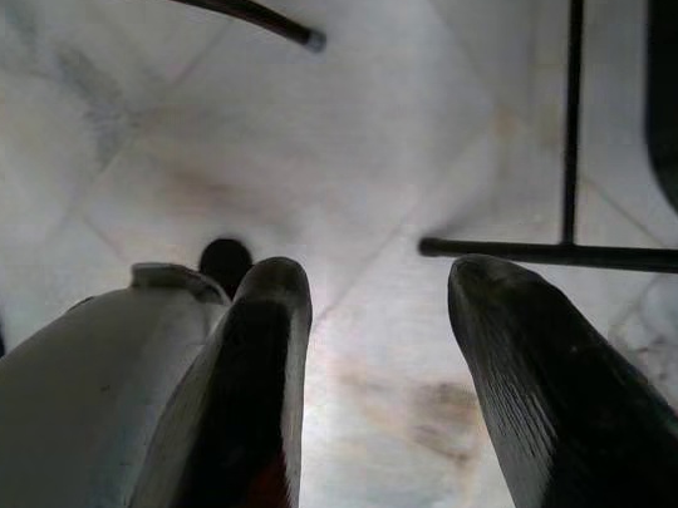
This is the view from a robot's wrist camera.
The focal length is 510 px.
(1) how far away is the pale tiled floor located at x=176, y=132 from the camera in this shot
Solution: 0.594 m
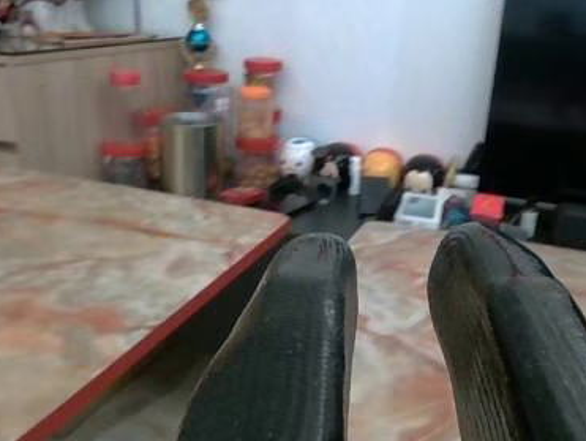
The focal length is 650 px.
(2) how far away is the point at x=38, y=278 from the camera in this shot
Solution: 0.678 m
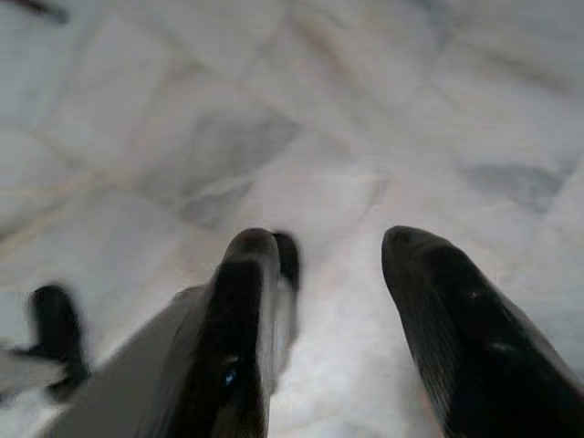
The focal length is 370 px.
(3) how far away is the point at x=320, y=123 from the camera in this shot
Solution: 0.626 m
